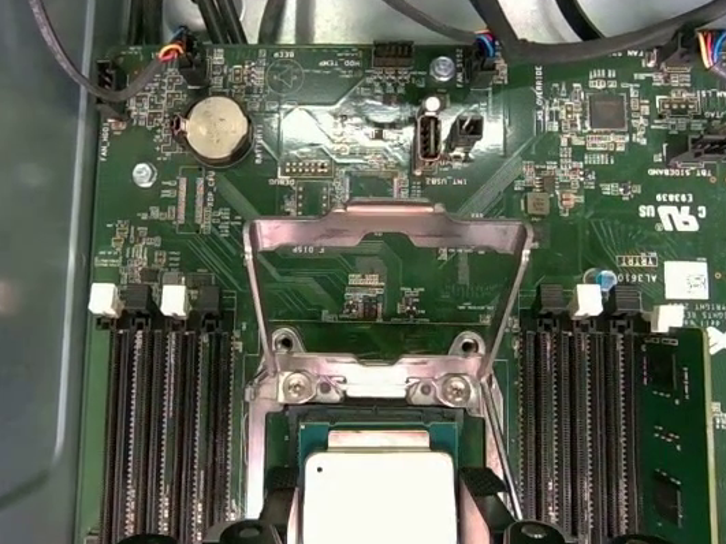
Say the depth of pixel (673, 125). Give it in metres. 0.172
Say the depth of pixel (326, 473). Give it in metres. 0.147
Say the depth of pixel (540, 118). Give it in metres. 0.172
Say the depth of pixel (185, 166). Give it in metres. 0.170
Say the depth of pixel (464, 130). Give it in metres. 0.164
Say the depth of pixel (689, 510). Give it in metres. 0.138
